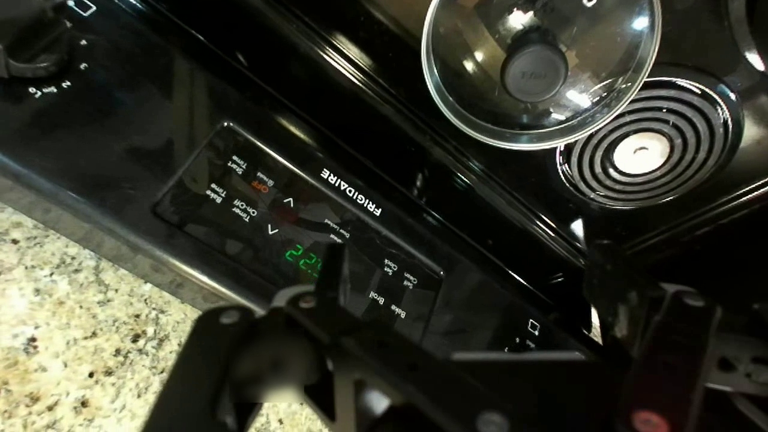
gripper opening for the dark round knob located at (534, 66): 2.1 inches
